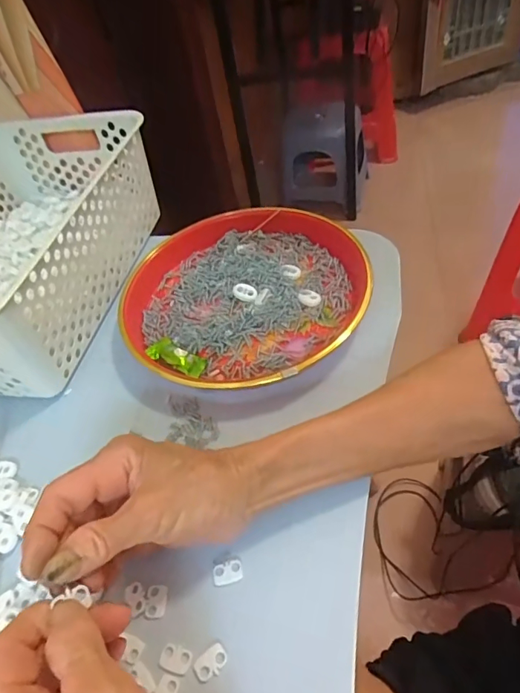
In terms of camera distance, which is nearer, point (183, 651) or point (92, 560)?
point (92, 560)

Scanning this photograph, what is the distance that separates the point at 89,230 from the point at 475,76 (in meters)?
2.60

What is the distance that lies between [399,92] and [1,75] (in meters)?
2.43

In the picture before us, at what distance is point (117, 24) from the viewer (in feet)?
4.69

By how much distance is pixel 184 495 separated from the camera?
0.829ft

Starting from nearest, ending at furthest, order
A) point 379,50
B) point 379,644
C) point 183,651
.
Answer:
point 183,651
point 379,644
point 379,50

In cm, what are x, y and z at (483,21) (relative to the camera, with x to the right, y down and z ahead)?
(101.3, -147.5, 215.1)

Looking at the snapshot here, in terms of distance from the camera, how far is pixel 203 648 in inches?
10.41

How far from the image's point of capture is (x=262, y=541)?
0.975ft

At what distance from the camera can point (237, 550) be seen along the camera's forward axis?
0.968ft

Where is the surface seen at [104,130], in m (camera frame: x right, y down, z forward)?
(-0.171, -0.238, 0.520)

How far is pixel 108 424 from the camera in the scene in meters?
0.39

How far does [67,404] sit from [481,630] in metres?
0.39

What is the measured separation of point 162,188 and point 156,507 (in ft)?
6.72

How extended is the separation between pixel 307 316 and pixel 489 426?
0.565ft

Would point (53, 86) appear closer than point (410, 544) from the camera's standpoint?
Yes

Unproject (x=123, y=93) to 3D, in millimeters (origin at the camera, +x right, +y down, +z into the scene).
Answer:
(-481, -895, 1671)

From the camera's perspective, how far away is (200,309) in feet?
1.45

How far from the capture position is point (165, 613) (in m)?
0.28

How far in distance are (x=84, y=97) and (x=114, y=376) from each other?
5.321 feet

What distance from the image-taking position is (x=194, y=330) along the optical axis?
1.357ft

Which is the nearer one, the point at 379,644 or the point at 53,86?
the point at 53,86

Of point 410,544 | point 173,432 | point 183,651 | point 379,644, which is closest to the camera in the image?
point 183,651
